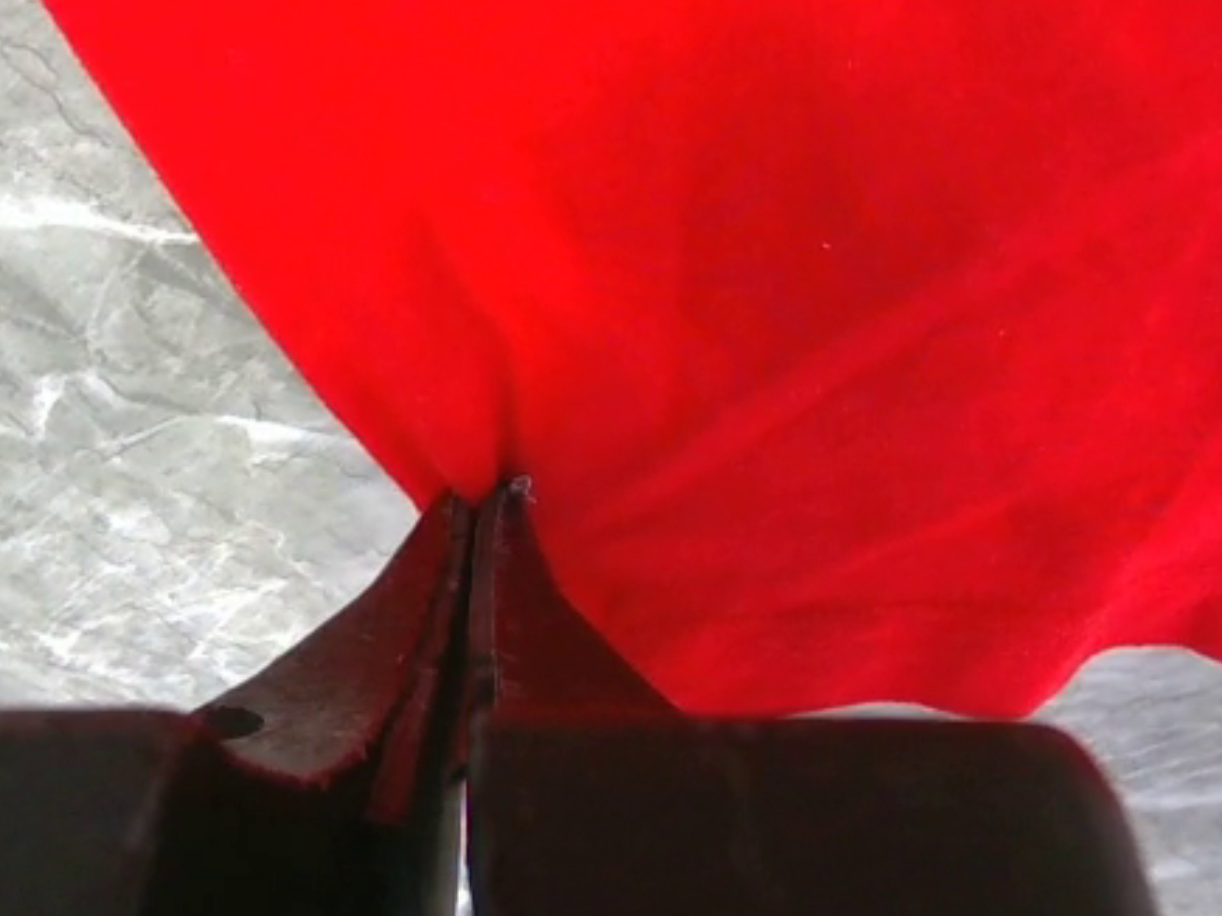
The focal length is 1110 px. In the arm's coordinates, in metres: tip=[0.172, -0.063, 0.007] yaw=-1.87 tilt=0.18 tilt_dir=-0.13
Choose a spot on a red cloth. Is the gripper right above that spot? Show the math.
Red cloth: pixel (816, 139)
Going straight down, the gripper lands at: (476, 516)
Offset right in the image ≈ 0.035 m
Offset up in the image ≈ 0.058 m
Image right, in the arm's axes = (cos(yaw), sin(yaw)) = (cos(-1.87), sin(-1.87)) = (-0.295, -0.956)
Image up, in the arm's axes = (-sin(yaw), cos(yaw)) = (0.956, -0.295)
Move = offset right × image right + offset up × image up = 0.035 × (-0.295, -0.956) + 0.058 × (0.956, -0.295) = (0.045, -0.051) m
Goal = tip + move = (0.172, -0.063) + (0.045, -0.051) = (0.217, -0.114) m
Distance to move = √(0.045² + (-0.051)²) = 0.068 m
Lined up (within 0.02 m)? 0.068 ≥ 0.02, so no
